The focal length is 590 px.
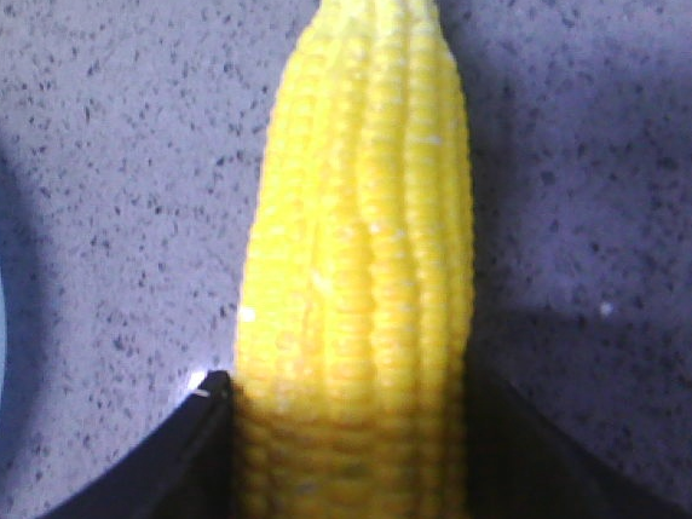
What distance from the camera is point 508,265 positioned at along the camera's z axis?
14.0 centimetres

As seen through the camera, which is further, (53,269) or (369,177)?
(53,269)

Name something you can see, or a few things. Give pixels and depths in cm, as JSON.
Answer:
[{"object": "corn", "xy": [361, 252], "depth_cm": 10.5}]

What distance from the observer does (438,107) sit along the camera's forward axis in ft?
0.369

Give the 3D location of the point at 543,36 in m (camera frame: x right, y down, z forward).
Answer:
(0.047, -0.053, 0.142)

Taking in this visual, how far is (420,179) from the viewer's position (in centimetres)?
10.8

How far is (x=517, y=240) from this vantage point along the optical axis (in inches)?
5.50

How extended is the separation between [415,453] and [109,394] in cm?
9.9

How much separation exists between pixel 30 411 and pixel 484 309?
0.422 ft

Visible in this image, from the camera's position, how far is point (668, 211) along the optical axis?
0.434 ft

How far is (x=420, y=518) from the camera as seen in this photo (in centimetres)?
10.0

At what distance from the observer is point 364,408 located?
0.099 meters

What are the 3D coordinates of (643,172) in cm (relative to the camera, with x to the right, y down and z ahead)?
(6.6, -1.9, 13.4)

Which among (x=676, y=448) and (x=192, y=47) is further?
(x=192, y=47)

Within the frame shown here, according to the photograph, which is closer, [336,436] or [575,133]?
[336,436]

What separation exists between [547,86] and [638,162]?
2.7cm

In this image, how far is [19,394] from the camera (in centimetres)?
17.1

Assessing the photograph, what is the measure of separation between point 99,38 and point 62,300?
0.077 meters
